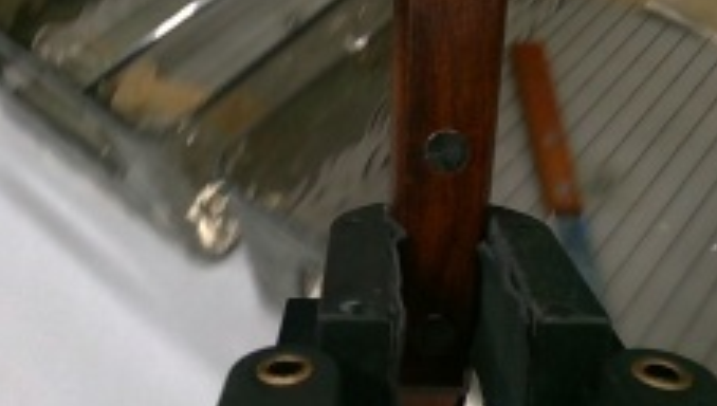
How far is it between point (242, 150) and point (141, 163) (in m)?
0.05

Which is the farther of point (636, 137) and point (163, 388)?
point (636, 137)

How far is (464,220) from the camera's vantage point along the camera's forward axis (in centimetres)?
8.9

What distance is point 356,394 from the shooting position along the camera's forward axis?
0.239ft

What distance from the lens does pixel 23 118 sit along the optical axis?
1.000 ft

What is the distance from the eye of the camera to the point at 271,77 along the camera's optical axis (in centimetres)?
23.4

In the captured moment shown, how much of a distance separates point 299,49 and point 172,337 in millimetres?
115

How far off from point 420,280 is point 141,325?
19.5 cm

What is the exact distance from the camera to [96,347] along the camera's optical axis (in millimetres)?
255

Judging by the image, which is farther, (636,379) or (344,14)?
(344,14)

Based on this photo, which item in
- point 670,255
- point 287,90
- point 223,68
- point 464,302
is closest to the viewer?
point 464,302

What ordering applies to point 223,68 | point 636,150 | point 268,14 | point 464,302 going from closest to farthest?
point 464,302 → point 636,150 → point 223,68 → point 268,14

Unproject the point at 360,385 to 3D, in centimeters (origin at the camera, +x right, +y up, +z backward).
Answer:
(0.0, -1.9, -7.3)

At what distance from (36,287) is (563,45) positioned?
10.21 inches

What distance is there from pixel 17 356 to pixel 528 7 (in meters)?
0.27

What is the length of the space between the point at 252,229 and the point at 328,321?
0.14 m

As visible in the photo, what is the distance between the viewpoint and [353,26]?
10.08 inches

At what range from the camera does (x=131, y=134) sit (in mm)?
222

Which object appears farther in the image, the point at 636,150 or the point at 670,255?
the point at 636,150

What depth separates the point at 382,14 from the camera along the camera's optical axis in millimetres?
266

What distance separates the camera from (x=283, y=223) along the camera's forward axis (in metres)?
0.19

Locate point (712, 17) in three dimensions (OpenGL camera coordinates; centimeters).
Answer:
(17.1, 9.0, -33.2)

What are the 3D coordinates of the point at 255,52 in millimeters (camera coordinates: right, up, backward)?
(-51, 75, -344)
